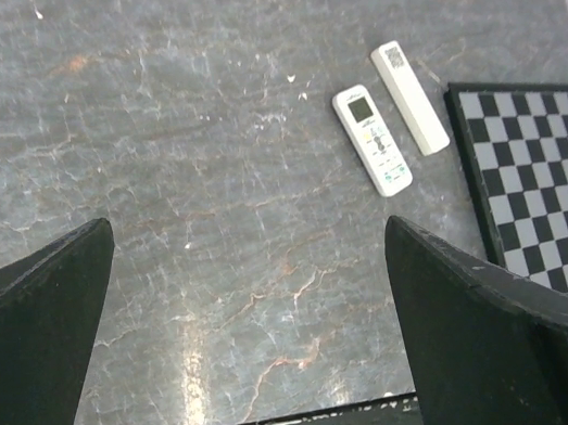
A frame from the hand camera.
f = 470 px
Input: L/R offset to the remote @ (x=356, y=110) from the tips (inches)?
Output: right by 4.8 in
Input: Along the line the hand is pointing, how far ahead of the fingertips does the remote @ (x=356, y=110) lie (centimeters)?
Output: approximately 31.8 cm
